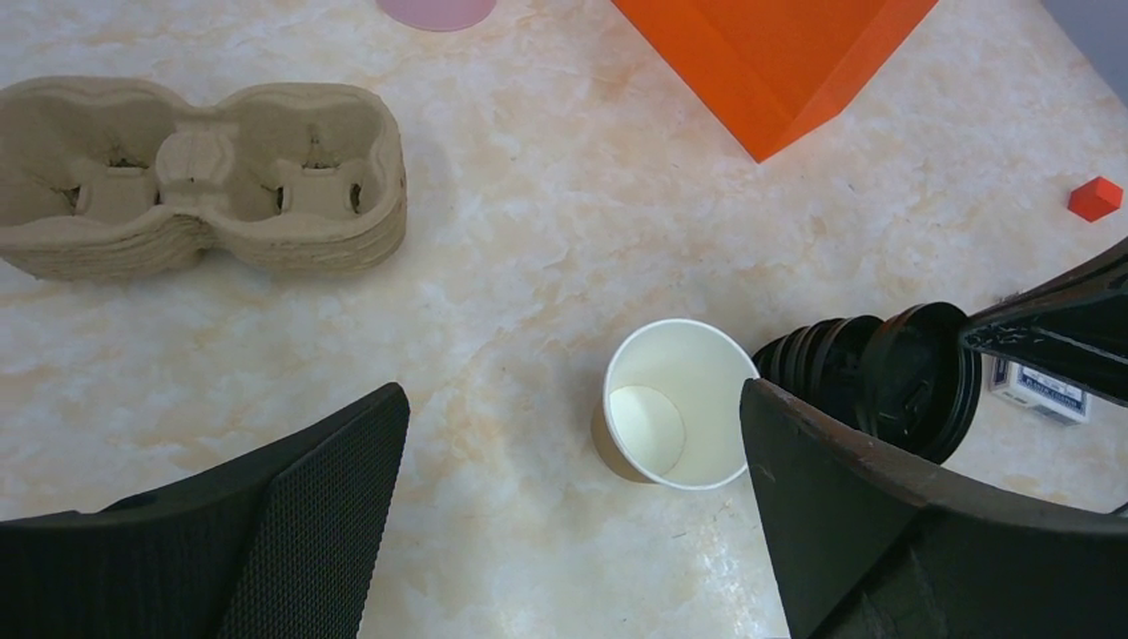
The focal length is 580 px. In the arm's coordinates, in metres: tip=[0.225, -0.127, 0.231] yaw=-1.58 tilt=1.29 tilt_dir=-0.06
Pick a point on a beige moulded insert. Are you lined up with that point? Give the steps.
Beige moulded insert: at (127, 196)
Going straight down, the gripper lands at: (511, 495)
Offset right in the image ≈ -0.235 m
Offset up in the image ≈ 0.155 m
Image right, in the arm's axes = (cos(yaw), sin(yaw)) = (cos(-1.58), sin(-1.58)) = (-0.009, -1.000)
Image up, in the arm's axes = (-sin(yaw), cos(yaw)) = (1.000, -0.009)
Move = offset right * image right + offset up * image up = -0.235 * (-0.009, -1.000) + 0.155 * (1.000, -0.009) = (0.157, 0.234) m
New position = tip + move = (0.225, -0.127) + (0.157, 0.234) = (0.382, 0.107) m
Distance to move = sqrt(0.157^2 + 0.234^2) = 0.282 m
Lined up (within 0.02 m)? 0.282 >= 0.02, so no
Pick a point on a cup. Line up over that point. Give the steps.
Cup: at (668, 439)
Going straight down, the gripper lands at: (511, 495)
Offset right in the image ≈ 0.101 m
Offset up in the image ≈ 0.037 m
Image right, in the arm's axes = (cos(yaw), sin(yaw)) = (cos(-1.58), sin(-1.58)) = (-0.009, -1.000)
Image up, in the arm's axes = (-sin(yaw), cos(yaw)) = (1.000, -0.009)
Move = offset right * image right + offset up * image up = 0.101 * (-0.009, -1.000) + 0.037 * (1.000, -0.009) = (0.036, -0.101) m
New position = tip + move = (0.225, -0.127) + (0.036, -0.101) = (0.261, -0.228) m
Distance to move = sqrt(0.036^2 + (-0.101)^2) = 0.107 m
Lined up before moving (within 0.02 m)? 0.107 >= 0.02, so no
